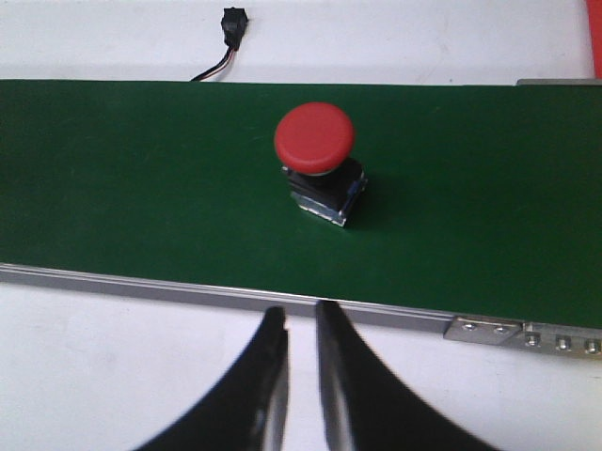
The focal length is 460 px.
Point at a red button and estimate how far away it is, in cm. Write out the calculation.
Position in the image: (314, 136)
Edges: (275, 138), (354, 138)
Apparent size = 354 - 275 = 79 px
True size ~ 3.6 cm
Depth = focal length * true size / apparent size = 460 * 3.6 / 79 = 21.0 cm
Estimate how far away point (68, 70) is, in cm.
45.5
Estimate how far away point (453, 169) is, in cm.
27.6
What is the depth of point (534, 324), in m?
0.236
